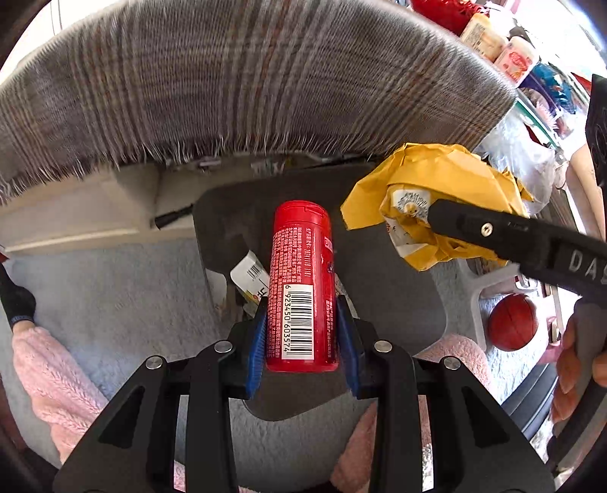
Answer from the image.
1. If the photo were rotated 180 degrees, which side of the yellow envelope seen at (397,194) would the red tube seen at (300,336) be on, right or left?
Right
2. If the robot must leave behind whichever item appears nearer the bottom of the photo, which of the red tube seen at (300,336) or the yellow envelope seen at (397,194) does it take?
The yellow envelope
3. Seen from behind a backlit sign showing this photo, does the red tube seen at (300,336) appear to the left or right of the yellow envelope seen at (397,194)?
Right
